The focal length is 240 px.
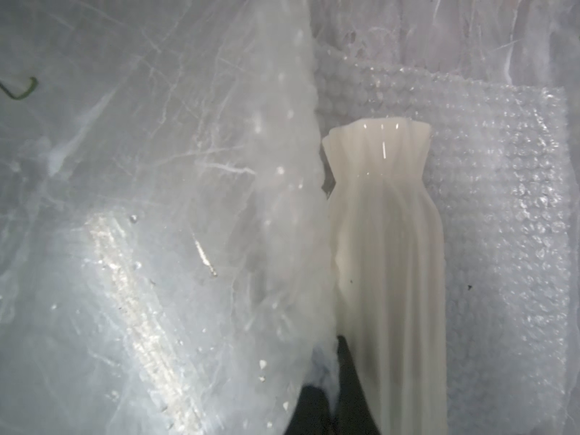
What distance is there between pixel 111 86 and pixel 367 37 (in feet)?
0.48

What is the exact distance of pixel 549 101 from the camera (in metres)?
0.18

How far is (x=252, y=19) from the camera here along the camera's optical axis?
137 mm

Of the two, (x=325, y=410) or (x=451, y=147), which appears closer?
(x=325, y=410)

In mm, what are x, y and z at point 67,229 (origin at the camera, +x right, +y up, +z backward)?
(-99, -5, -125)

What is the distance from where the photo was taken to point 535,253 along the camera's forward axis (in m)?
0.18

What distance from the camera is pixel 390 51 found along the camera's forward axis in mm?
152

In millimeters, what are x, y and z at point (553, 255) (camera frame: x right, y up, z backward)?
(230, -31, -183)

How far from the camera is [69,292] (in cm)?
12.6

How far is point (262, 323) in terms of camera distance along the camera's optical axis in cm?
13.9

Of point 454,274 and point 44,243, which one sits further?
point 454,274

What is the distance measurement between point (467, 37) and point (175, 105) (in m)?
0.21

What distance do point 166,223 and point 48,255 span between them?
0.05 m

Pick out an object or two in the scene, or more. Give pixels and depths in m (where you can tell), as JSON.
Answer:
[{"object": "bubble wrap", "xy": [500, 226], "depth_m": 0.170}, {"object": "cream-white ribbed vase", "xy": [386, 244]}]

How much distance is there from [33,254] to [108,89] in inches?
3.00

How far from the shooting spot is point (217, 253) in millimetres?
135

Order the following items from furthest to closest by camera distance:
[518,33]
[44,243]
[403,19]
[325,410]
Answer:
[518,33] → [403,19] → [44,243] → [325,410]

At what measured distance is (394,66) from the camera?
152 mm
